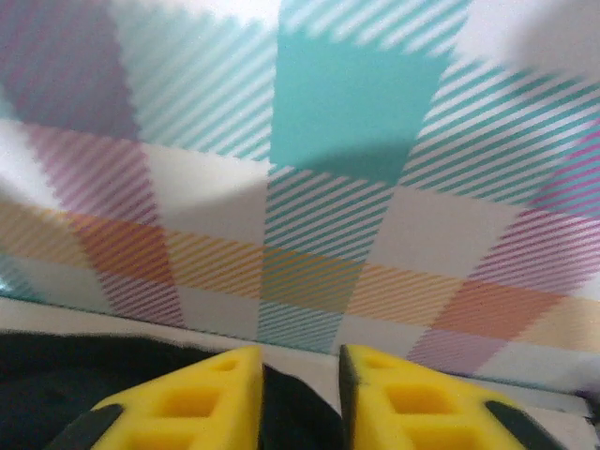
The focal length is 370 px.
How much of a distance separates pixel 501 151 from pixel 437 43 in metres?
0.079

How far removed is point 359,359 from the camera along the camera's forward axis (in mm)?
80

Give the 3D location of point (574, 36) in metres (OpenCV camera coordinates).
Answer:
(0.128, -0.087, 0.168)

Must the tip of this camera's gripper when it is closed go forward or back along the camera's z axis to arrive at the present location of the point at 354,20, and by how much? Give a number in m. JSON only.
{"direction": "forward", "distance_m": 0.081}

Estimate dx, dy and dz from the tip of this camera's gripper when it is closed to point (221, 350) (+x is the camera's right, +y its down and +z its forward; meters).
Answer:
(-0.086, 0.106, 0.325)

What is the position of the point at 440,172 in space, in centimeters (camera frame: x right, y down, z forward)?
(9.2, -3.4, 23.3)

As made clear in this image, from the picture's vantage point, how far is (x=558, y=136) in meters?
0.205

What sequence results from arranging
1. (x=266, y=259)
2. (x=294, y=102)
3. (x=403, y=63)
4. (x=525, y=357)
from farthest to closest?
(x=525, y=357) → (x=266, y=259) → (x=294, y=102) → (x=403, y=63)

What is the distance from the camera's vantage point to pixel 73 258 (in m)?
0.361

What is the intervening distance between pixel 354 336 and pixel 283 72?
0.296 m

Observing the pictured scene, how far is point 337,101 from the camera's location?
8.10 inches

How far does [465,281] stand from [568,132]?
147mm

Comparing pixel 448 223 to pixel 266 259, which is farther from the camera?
pixel 266 259

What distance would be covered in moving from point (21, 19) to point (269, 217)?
0.607 ft

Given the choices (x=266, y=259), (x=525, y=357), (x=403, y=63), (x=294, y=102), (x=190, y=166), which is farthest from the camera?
(x=525, y=357)

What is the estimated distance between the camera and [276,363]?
412 mm

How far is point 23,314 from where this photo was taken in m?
0.413

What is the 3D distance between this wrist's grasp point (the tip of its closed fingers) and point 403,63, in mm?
159

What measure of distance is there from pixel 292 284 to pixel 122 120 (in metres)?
0.197

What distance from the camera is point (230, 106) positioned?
0.708ft

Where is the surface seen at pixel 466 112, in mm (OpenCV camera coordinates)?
(94, -63, 201)

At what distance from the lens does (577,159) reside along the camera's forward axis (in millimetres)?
214

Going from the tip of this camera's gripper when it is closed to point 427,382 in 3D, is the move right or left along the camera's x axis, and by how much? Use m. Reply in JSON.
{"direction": "right", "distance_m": 0.024}

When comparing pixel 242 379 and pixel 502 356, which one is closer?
pixel 242 379

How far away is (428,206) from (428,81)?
92mm

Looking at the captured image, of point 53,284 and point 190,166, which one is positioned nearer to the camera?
point 190,166

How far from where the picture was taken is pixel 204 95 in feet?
0.697
